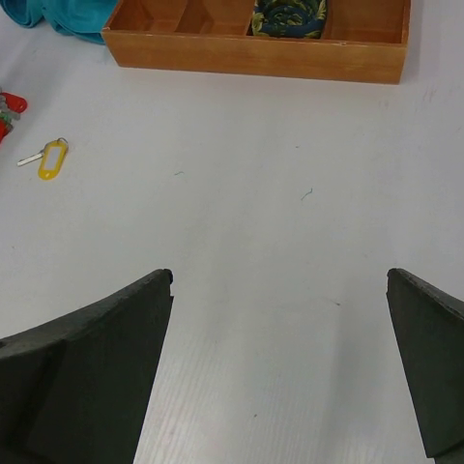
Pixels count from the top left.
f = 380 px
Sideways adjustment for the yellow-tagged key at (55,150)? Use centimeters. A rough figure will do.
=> 25 cm to the left or so.
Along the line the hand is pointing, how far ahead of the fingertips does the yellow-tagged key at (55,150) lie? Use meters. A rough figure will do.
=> The yellow-tagged key at (55,150) is 0.25 m ahead.
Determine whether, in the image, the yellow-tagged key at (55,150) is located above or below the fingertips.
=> In the image, the yellow-tagged key at (55,150) is above the fingertips.
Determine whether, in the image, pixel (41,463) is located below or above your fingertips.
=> Pixel (41,463) appears below the fingertips in the image.
